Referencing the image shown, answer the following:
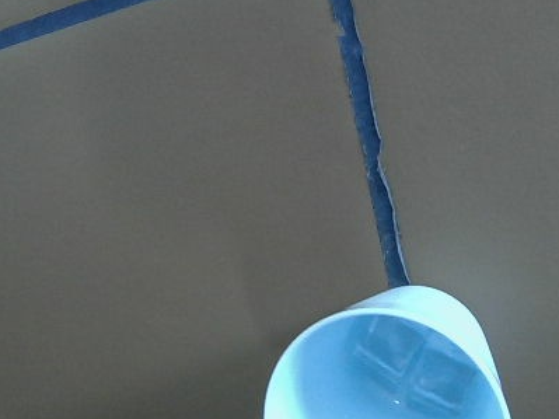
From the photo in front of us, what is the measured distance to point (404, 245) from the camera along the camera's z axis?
0.904 ft

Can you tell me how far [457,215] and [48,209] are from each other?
20.4cm

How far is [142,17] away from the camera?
12.12 inches

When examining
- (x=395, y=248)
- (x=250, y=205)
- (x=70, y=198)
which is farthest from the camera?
(x=70, y=198)

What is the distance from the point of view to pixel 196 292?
312 mm

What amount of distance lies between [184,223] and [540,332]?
164mm

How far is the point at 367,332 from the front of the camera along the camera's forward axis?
271 mm

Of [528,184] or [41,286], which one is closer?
[528,184]

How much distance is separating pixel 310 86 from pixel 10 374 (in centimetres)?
22.2

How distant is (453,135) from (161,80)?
0.138 metres

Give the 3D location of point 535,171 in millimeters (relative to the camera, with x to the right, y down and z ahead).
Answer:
(103, -15, 254)

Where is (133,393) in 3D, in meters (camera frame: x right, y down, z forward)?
(-0.072, 0.090, 0.329)

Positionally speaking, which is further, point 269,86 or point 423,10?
point 269,86

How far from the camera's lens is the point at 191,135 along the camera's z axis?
30.5 cm

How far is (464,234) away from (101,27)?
0.648ft

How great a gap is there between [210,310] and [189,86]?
0.106 metres

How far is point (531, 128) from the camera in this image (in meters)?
0.253

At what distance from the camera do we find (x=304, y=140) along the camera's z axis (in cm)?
28.6

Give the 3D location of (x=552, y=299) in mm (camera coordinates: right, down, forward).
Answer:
(109, 36, 257)

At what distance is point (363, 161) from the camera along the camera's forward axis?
0.912 ft

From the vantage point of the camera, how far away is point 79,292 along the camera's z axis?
33.5 cm

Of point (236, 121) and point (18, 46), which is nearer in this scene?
point (236, 121)

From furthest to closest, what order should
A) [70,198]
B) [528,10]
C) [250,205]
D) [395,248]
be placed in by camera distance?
[70,198] → [250,205] → [395,248] → [528,10]
